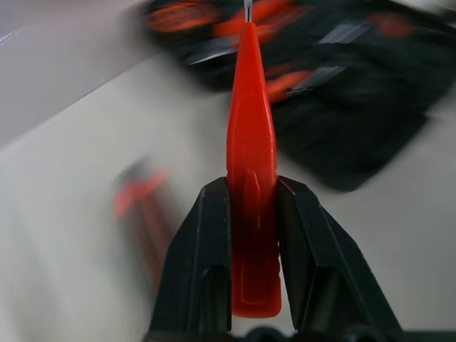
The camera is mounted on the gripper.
Question: What is the length of the slim orange screwdriver @ (251,179) at its widest or tallest, whichever is longer? [inches]
Answer: 4.3

Question: gripper aperture needed for the slim orange screwdriver @ (251,179)? [inches]
Answer: 0.6

